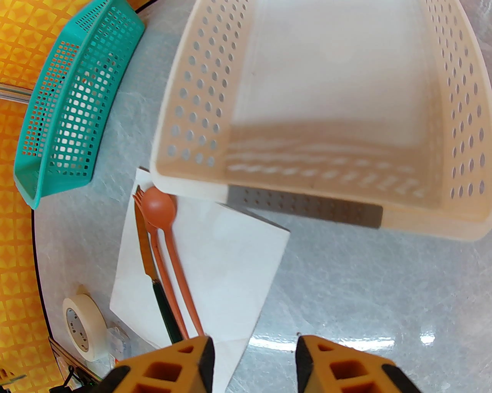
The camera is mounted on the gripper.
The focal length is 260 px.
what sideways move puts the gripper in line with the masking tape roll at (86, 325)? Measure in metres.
0.250m to the left
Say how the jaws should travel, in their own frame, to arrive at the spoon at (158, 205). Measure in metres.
0.093m to the left, then 0.024m down, then 0.165m forward
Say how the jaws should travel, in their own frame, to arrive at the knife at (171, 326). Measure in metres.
0.086m to the left, then 0.141m down, then 0.107m forward
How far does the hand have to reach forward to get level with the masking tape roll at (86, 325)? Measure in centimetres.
~12.9cm
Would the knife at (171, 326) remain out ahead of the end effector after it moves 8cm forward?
Yes
